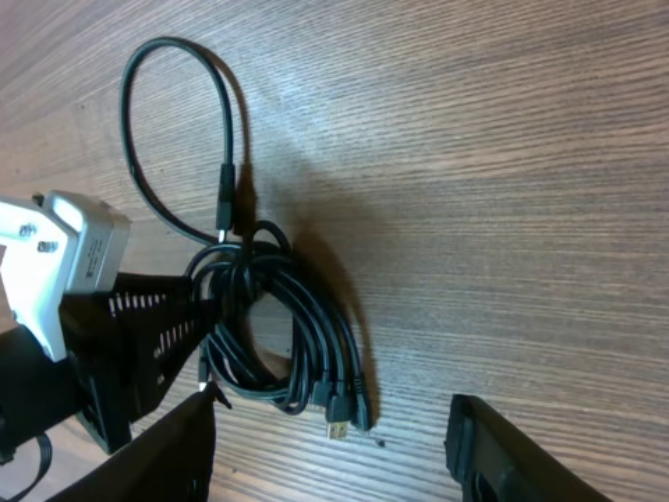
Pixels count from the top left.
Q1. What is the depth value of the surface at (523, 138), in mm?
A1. 206

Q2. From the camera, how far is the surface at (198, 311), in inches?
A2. 11.3

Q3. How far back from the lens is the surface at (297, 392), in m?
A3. 0.292

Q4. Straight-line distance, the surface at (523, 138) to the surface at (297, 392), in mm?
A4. 200

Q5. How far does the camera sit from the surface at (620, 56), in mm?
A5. 180

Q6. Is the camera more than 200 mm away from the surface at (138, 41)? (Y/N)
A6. Y

